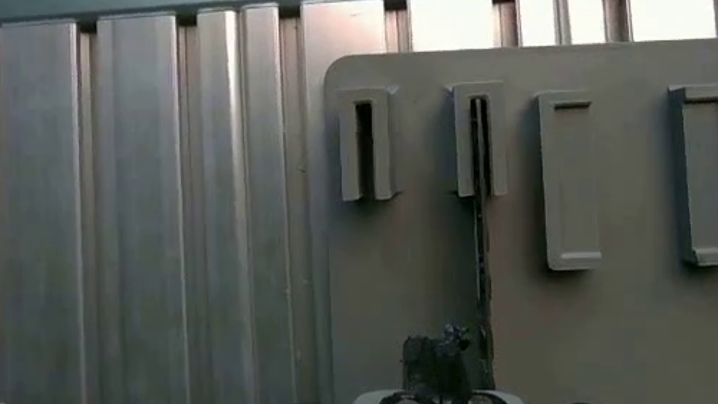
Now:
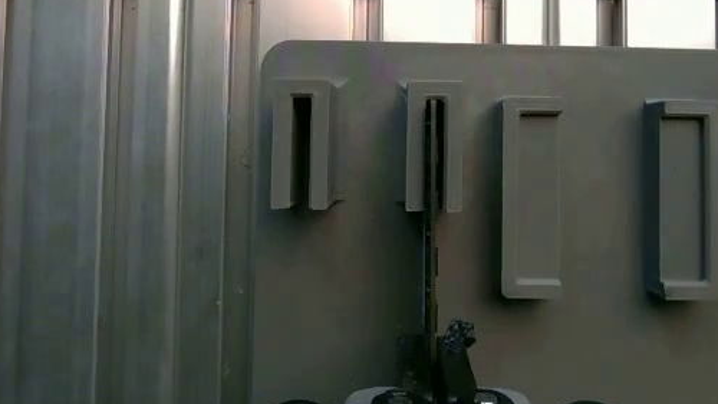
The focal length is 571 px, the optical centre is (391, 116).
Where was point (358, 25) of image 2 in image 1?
[390, 39]
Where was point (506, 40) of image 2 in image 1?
[523, 42]
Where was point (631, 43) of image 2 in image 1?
[640, 36]
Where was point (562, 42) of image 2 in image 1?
[576, 40]
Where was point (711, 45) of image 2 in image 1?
[714, 31]
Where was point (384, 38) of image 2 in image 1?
[414, 49]
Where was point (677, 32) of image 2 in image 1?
[681, 21]
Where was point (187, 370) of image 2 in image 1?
[265, 353]
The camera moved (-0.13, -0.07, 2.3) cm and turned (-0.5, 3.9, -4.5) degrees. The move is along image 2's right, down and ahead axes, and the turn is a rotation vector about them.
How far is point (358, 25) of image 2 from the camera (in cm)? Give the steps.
Match in image 1: (390, 39)
Lens distortion: small
With the camera's turn undone = (390, 39) rotated by (0.5, -3.9, 4.5) degrees = (357, 32)
Shift in y = 32 - 25 = 7 px, too small to triangulate
Depth by eye: about 18.5 cm
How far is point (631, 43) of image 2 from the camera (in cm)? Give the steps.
Match in image 1: (640, 36)
Lens distortion: small
With the camera's turn undone = (640, 36) rotated by (0.5, -3.9, 4.5) degrees = (601, 51)
Shift in x = 601 - 631 = -30 px
Pixels from centre = 601 - 391 = 210 px
Depth = (focal length * move right - pixels from centre * move ahead) / shift = (571 * (-0.13) - 210 * 2.3) / (-30) = (-74.23 - 483) / (-30) = -557.23 / (-30) = 18.6 cm
